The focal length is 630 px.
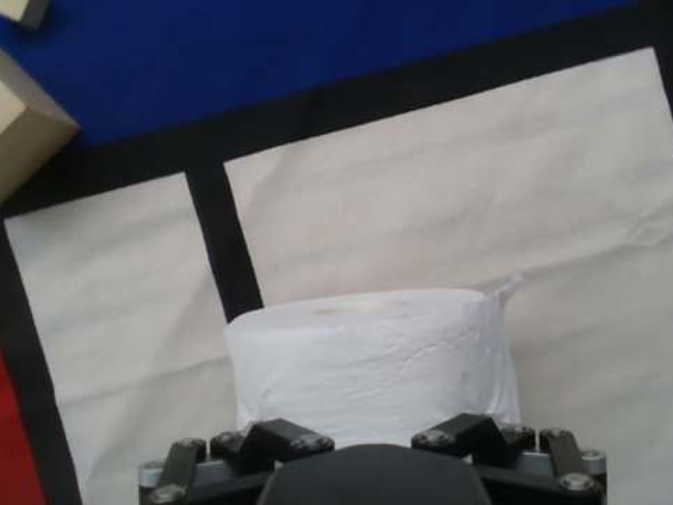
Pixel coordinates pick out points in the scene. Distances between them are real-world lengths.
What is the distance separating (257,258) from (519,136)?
15.8cm

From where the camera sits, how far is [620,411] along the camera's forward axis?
1.119ft

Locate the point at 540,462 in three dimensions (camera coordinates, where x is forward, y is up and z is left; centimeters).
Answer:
(14.1, -4.7, -4.6)

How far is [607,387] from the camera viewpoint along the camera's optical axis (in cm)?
34.1

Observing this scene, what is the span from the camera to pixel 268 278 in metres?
0.346

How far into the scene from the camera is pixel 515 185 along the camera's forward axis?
34.2cm

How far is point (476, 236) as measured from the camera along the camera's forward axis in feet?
1.125

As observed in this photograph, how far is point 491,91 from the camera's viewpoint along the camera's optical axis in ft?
1.121

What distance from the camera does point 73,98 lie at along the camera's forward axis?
1.144 ft

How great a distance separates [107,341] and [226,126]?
13.1 cm

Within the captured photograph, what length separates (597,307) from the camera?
341 mm

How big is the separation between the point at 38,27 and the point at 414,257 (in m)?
0.234

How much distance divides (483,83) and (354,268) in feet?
0.406

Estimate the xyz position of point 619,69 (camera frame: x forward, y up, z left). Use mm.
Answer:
(339, 101, -156)

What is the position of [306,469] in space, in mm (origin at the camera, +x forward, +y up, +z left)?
(116, -39, 5)

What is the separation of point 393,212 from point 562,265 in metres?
0.098

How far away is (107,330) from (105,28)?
0.160m

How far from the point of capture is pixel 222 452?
148 millimetres
